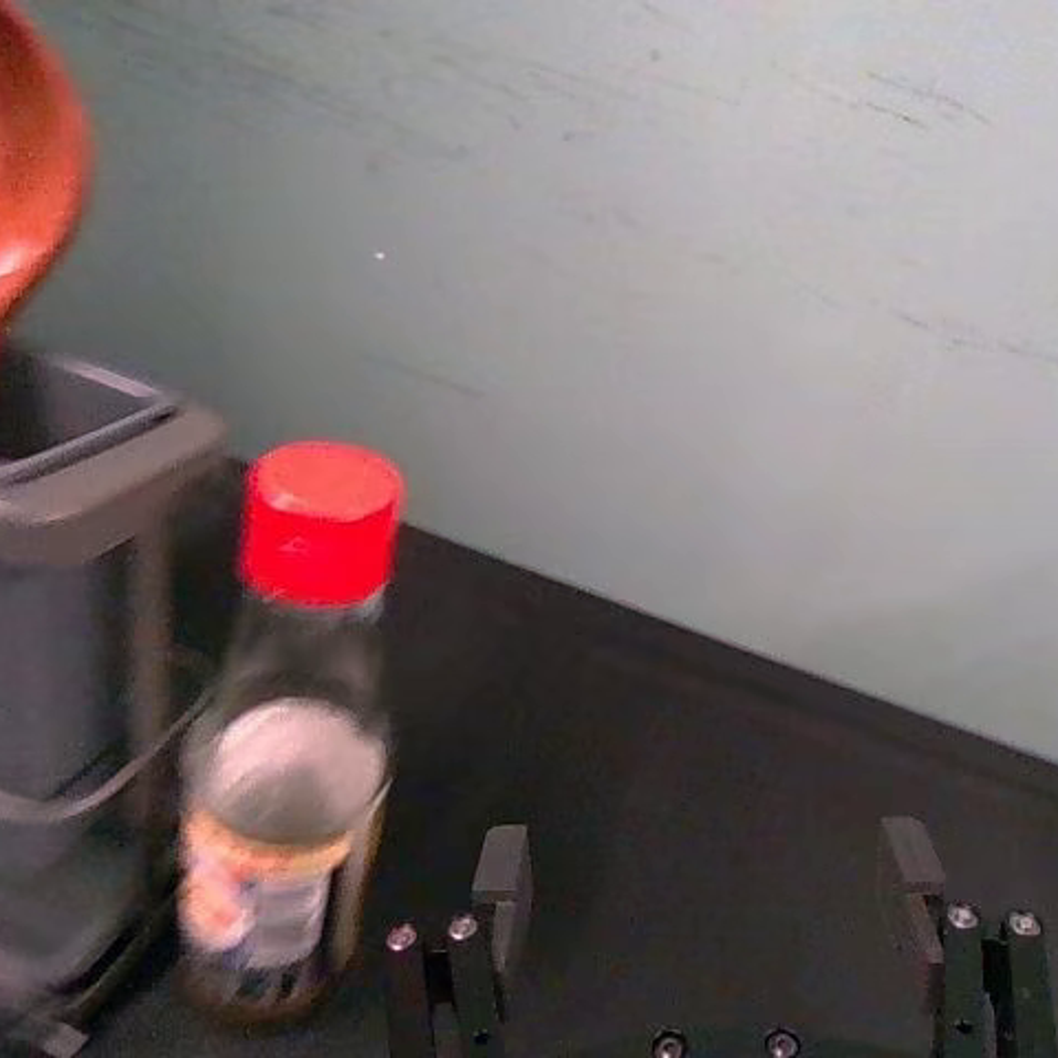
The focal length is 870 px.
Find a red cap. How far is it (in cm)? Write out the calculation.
Position in the image: (320, 497)
Opposite edges: (307, 604), (331, 441)
Apparent size = √((331 - 307)² + (604 - 441)²) = 165 px
True size ≈ 3.4 cm
Depth = focal length × true size / apparent size = 870 × 3.4 / 165 = 17.9 cm
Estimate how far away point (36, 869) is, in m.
0.21
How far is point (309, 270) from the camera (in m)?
0.73
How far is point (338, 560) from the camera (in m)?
0.17
